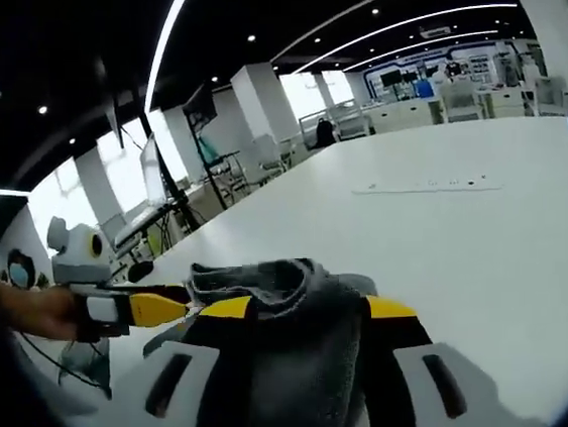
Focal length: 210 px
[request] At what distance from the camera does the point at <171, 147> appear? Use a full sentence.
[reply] From the lens, the point at <171, 147> is about 4.216 meters away.
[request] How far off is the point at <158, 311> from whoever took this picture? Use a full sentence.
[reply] The distance from the camera to the point at <158, 311> is 0.147 meters.
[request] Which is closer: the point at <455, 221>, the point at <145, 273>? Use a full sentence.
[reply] The point at <455, 221> and the point at <145, 273> differ in depth, and the closer of them is the point at <455, 221>.
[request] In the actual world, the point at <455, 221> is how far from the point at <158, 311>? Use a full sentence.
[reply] The estimated distance from the point at <158, 311> to the point at <455, 221> is 0.336 meters.
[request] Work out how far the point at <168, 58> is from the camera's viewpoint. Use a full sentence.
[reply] By my estimate, the point at <168, 58> is 2.480 meters from the camera.
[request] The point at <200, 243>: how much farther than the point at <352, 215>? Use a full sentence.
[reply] Seen from the camera, the point at <200, 243> lies further off than the point at <352, 215> by about 0.191 meters.
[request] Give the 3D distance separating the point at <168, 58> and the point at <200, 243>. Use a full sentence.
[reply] The distance of the point at <168, 58> from the point at <200, 243> is about 3.737 meters.
